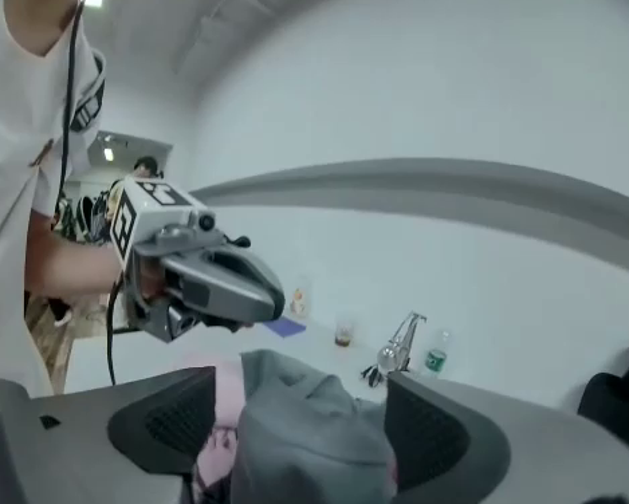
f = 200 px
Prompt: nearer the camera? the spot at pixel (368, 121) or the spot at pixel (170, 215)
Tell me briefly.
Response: The spot at pixel (170, 215) is closest.

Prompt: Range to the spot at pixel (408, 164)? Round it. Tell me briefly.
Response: The spot at pixel (408, 164) sits about 67 cm away.

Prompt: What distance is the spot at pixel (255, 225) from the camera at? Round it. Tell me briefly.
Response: Maybe 143 cm.

